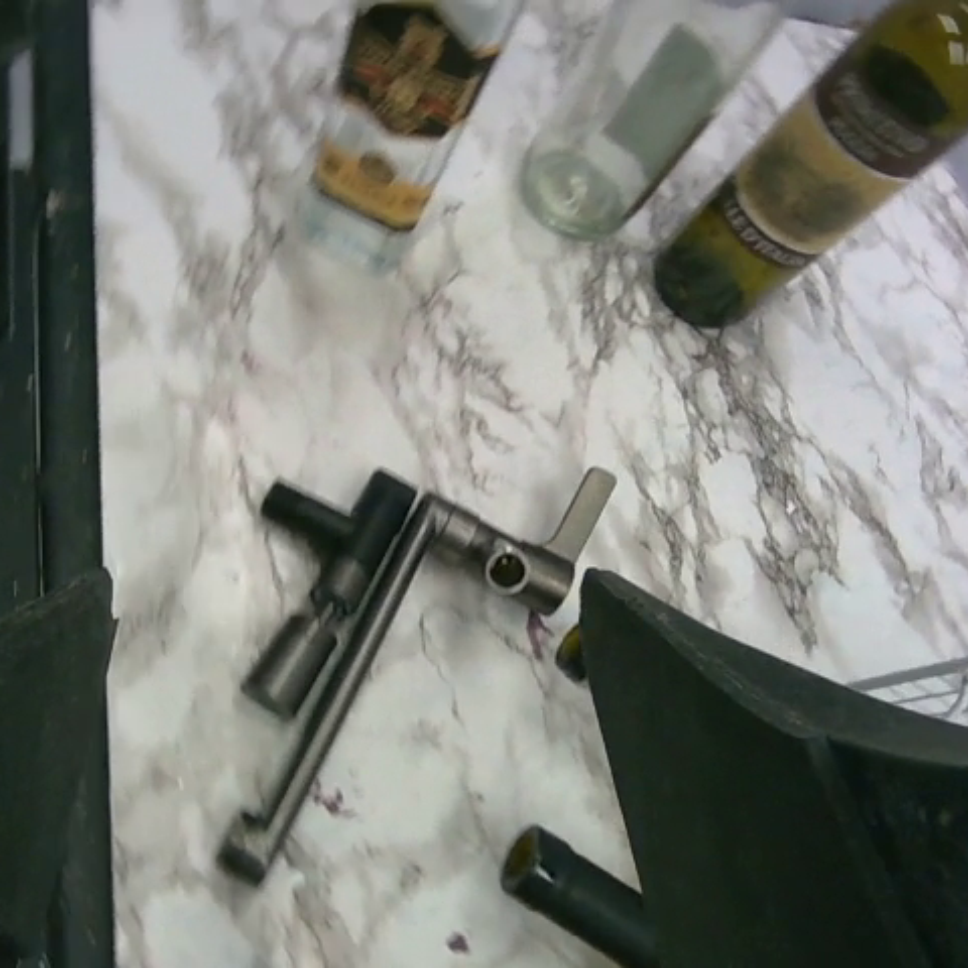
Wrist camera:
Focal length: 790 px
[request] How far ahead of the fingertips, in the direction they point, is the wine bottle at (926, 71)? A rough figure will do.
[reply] 0.29 meters
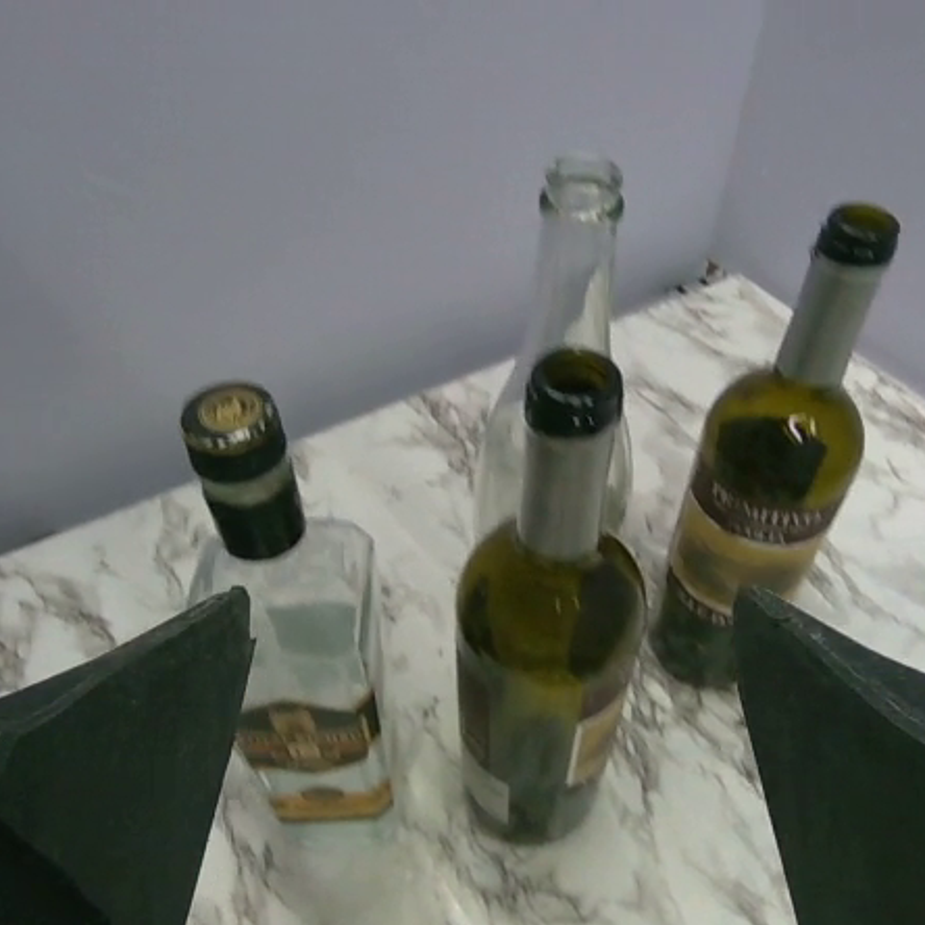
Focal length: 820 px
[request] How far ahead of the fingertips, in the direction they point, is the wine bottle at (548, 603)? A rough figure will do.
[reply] 0.08 meters
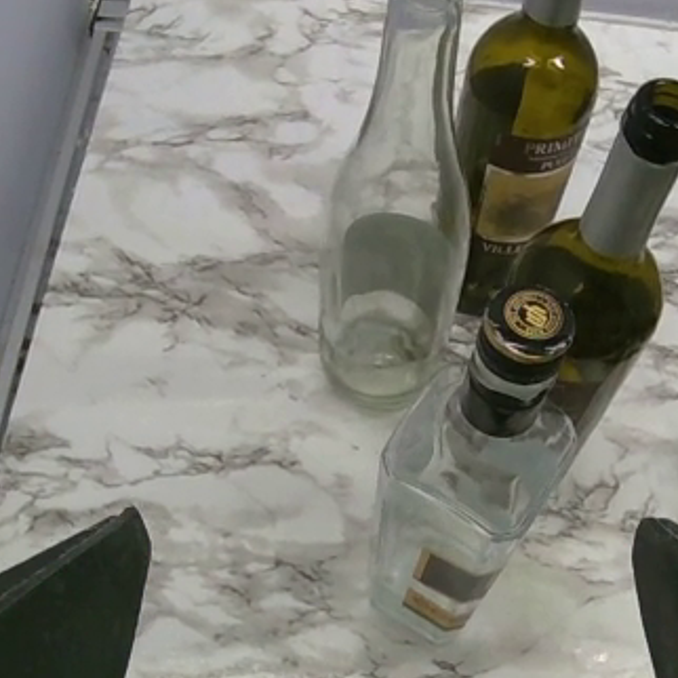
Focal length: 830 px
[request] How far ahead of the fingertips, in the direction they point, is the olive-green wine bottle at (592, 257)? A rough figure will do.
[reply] 0.20 meters
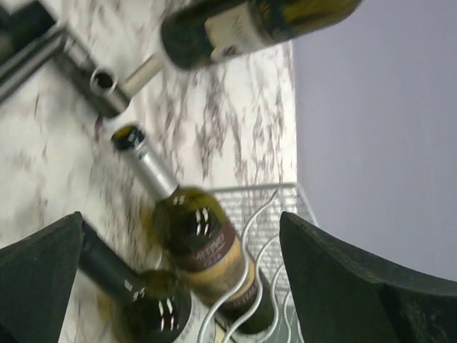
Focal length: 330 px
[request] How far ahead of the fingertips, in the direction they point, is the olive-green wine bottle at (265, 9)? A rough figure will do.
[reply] 0.24 meters
